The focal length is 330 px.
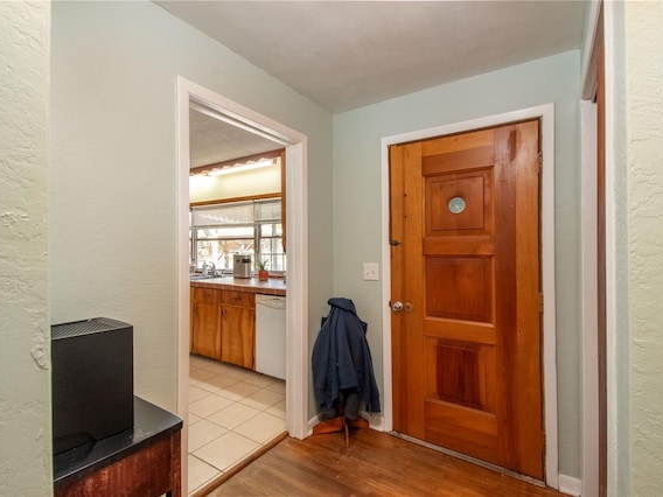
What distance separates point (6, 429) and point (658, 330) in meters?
1.12

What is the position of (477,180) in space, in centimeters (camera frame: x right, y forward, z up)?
(86, 195, 40)

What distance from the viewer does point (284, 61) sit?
6.02ft

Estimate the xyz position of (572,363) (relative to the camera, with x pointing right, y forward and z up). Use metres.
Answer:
(1.25, 1.70, -0.60)

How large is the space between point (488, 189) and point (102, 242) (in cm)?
191

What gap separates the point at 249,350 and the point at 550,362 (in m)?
2.54

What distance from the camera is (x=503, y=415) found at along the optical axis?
6.15ft

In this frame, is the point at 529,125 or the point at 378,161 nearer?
the point at 529,125

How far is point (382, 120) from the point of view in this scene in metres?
2.30

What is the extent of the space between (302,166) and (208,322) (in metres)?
2.31

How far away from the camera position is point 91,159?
124 centimetres

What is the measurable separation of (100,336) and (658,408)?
1320mm

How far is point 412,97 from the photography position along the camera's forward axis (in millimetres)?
2184

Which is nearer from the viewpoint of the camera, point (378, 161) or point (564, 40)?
point (564, 40)

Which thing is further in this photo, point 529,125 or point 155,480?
point 529,125

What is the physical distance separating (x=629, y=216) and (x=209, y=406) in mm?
2891

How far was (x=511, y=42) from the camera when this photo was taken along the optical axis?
1.65m

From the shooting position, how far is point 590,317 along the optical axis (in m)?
1.57

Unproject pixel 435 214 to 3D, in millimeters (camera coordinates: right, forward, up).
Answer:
(658, 2084, 217)

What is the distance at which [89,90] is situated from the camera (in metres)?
1.24

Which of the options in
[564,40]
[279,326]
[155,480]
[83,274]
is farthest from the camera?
[279,326]

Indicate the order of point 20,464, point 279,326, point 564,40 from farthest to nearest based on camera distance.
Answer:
point 279,326, point 564,40, point 20,464

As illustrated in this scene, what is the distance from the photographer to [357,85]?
209cm
